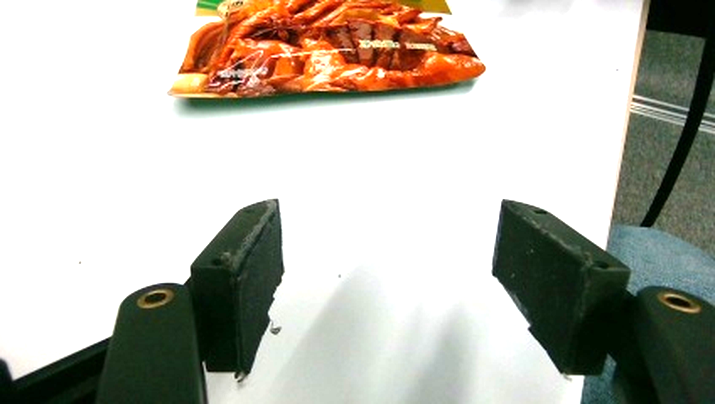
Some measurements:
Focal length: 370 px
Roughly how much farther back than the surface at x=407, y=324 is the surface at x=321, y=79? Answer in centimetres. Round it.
7 centimetres
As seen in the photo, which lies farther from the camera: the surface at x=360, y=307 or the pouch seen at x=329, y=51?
the pouch seen at x=329, y=51
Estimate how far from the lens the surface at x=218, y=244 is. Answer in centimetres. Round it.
7 centimetres
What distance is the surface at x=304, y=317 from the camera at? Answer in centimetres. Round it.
13 centimetres
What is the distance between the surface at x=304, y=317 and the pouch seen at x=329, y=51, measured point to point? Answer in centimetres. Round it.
14 centimetres
